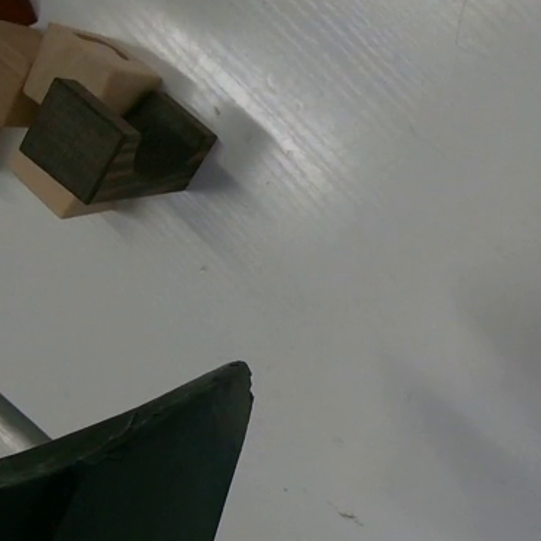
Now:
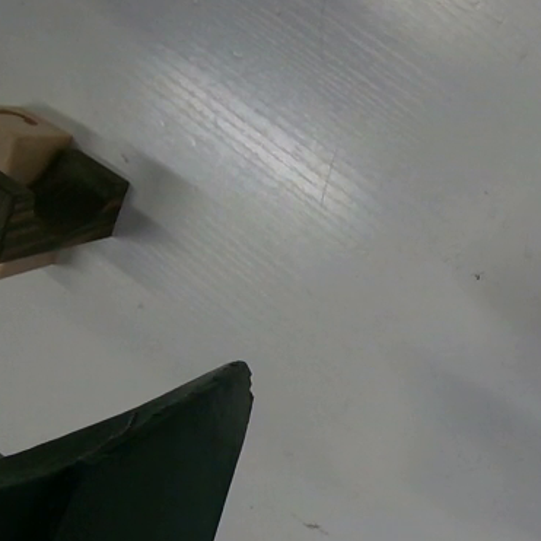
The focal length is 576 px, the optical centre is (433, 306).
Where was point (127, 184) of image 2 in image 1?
[215, 138]
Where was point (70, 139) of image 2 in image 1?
[160, 81]
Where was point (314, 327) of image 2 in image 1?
[391, 314]
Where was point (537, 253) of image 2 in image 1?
out of view
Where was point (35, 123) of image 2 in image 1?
[127, 58]
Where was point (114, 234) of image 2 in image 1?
[189, 188]
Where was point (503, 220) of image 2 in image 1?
out of view
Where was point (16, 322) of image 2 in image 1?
[57, 266]
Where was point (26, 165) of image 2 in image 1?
[116, 101]
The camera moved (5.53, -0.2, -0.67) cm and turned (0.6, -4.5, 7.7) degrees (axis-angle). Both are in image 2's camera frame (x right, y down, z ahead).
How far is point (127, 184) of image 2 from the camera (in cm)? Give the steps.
Match in image 1: (215, 138)
Lens distortion: small
With the camera's turn undone = (215, 138) rotated by (-0.6, 4.5, -7.7) degrees = (246, 176)
Shift in x = 246 - 127 = 119 px
Pixels from centre = 246 - 433 = -187 px
Depth = (focal length * move right - pixels from centre * move ahead) / shift = (576 * 5.53 - (-187) * (-0.67)) / 119 = (3185.28 - 125.29) / 119 = 3059.99 / 119 = 25.7 cm
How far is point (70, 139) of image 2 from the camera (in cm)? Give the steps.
Match in image 1: (160, 81)
Lens distortion: small
With the camera's turn undone = (160, 81) rotated by (-0.6, 4.5, -7.7) degrees = (188, 130)
Shift in x = 188 - 70 = 118 px
Pixels from centre = 188 - 433 = -245 px
Depth = (focal length * move right - pixels from centre * move ahead) / shift = (576 * 5.53 - (-245) * (-0.67)) / 118 = (3185.28 - 164.15) / 118 = 3021.13 / 118 = 25.6 cm
